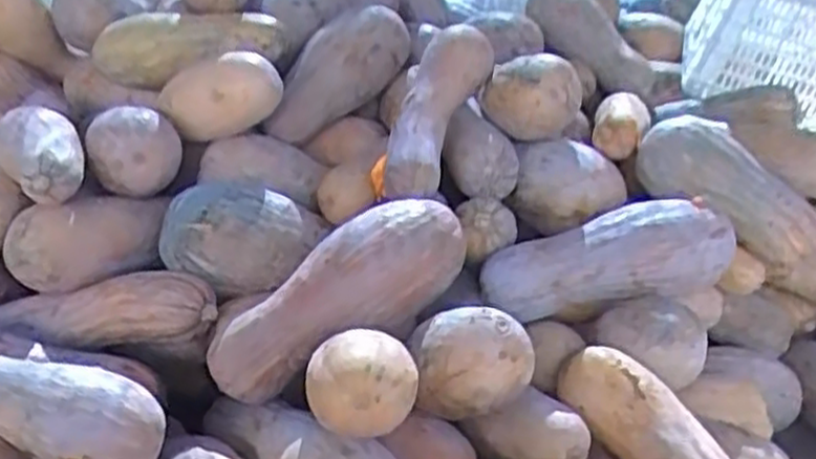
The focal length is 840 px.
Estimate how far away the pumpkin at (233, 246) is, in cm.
139.3
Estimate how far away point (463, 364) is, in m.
1.175
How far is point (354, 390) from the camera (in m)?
1.046
